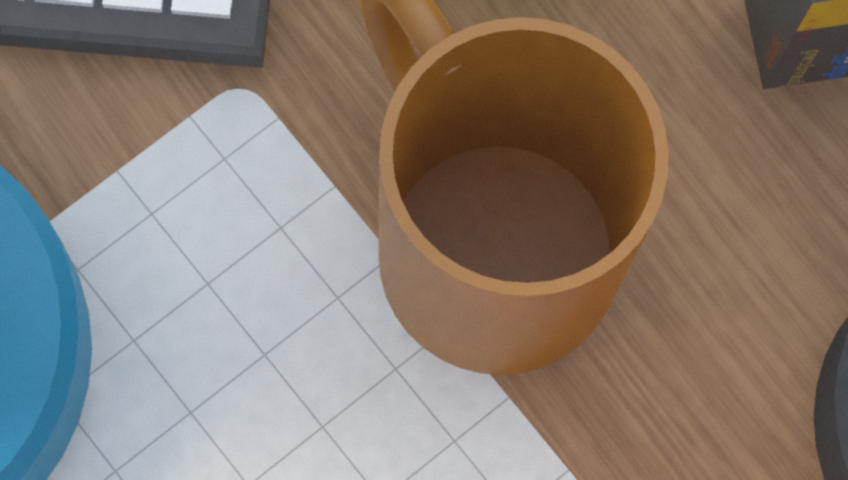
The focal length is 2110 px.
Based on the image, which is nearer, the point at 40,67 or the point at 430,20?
the point at 430,20

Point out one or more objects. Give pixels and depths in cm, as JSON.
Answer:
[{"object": "mug", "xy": [508, 182], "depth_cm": 58.4}]

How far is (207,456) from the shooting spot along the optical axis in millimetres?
568

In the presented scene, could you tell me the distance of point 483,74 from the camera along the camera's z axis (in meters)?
0.522

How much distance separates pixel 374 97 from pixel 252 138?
0.119 feet

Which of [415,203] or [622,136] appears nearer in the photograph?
[622,136]

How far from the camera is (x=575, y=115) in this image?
541 millimetres

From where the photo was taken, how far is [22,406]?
1.755 ft

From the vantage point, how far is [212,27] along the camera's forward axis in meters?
0.583

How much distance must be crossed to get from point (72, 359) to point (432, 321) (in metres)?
0.093

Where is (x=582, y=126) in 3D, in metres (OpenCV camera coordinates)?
(0.041, -0.029, 0.545)

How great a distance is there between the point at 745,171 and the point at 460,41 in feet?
0.431

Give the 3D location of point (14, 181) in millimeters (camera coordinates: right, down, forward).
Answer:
(-107, -15, 553)

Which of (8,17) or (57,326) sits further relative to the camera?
(8,17)

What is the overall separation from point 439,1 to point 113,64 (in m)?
0.094

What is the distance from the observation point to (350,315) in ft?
1.898

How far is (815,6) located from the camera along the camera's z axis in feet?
1.742

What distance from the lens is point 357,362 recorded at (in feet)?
1.887
